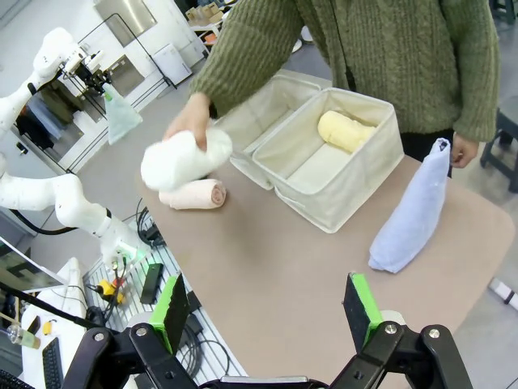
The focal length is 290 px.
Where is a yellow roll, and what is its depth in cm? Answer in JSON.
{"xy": [338, 130], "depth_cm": 68.3}
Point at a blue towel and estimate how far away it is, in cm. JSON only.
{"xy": [413, 222], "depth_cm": 45.9}
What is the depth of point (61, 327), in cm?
93.6
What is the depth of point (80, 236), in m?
2.96
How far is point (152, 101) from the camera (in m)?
4.10
